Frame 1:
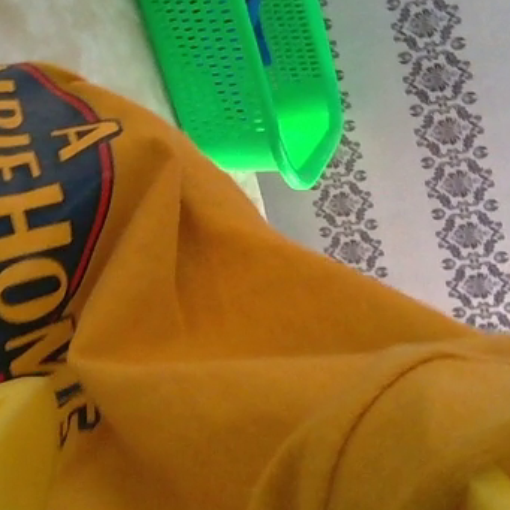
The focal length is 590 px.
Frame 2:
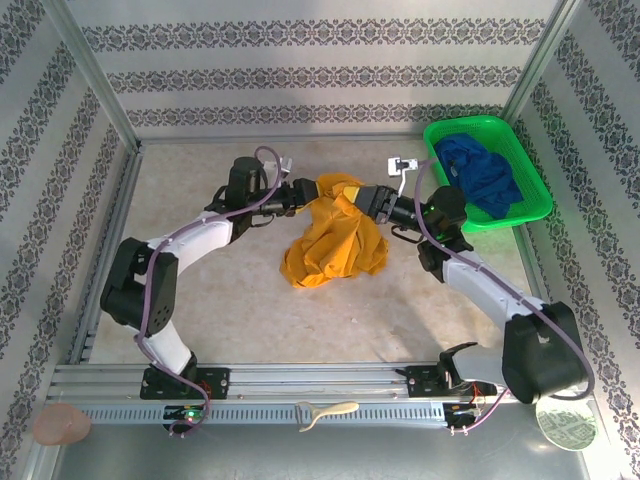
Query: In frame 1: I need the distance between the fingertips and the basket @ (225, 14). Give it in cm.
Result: about 38.9 cm
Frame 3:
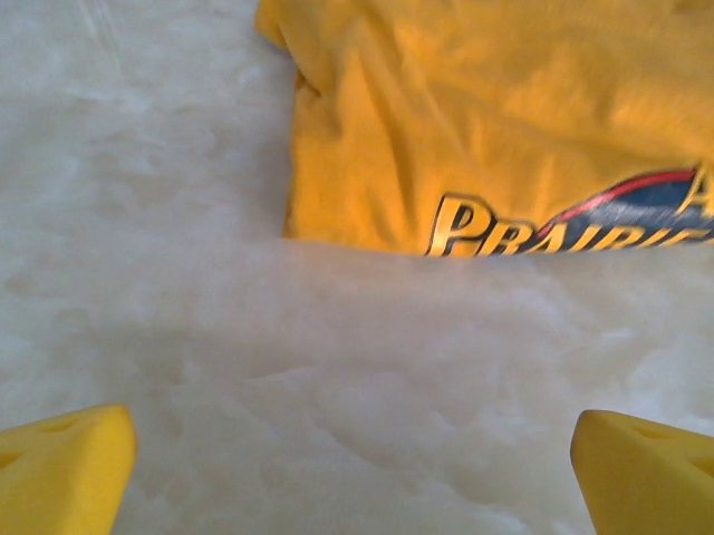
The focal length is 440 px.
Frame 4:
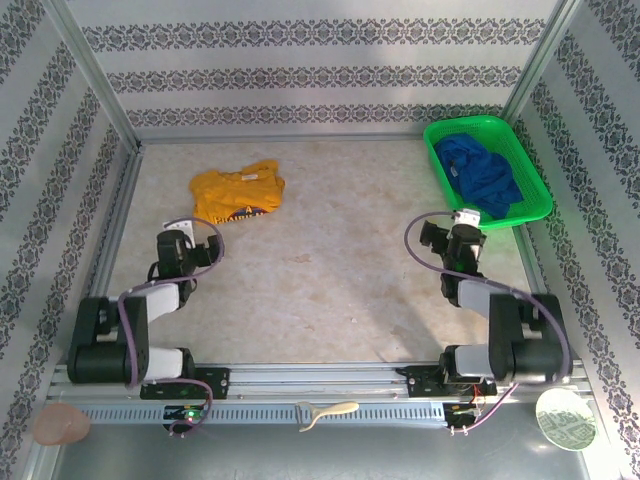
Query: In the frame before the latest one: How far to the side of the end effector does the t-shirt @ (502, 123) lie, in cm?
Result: right: 5.4 cm
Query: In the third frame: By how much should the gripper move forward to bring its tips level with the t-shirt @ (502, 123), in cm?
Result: about 9.6 cm
